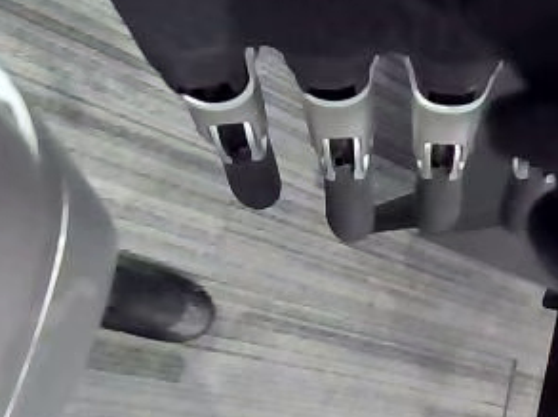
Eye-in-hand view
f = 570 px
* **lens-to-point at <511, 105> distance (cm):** 6
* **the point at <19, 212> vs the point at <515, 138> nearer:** point at <515, 138>
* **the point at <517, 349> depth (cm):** 80
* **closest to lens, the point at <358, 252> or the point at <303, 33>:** point at <303, 33>
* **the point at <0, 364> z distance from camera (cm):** 15
